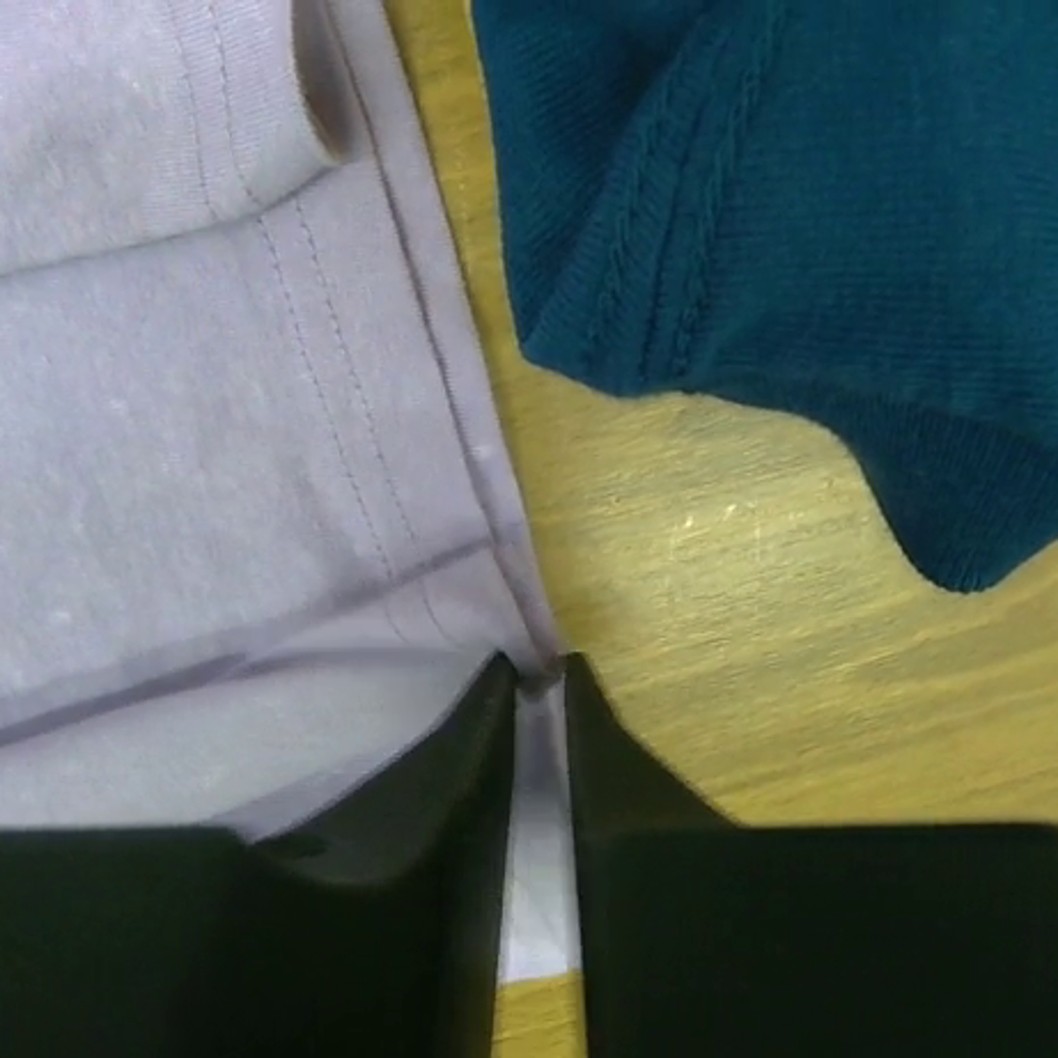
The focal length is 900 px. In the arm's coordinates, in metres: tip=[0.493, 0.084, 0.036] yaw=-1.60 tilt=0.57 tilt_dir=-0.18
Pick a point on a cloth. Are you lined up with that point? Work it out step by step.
Cloth: pixel (976, 235)
Spot straight below the gripper: (532, 646)
Error right in the image ≈ 0.025 m
Error up in the image ≈ 0.066 m
Image right, in the arm's axes = (cos(yaw), sin(yaw)) = (cos(-1.60), sin(-1.60)) = (-0.029, -1.000)
Image up, in the arm's axes = (-sin(yaw), cos(yaw)) = (1.000, -0.029)
Move = error right * image right + error up * image up = 0.025 * (-0.029, -1.000) + 0.066 * (1.000, -0.029) = (0.065, -0.027) m
Target = tip + move = (0.493, 0.084) + (0.065, -0.027) = (0.558, 0.057) m
Distance to move = sqrt(0.065^2 + (-0.027)^2) = 0.070 m
Lined up (within 0.02 m)? 0.070 >= 0.02, so no
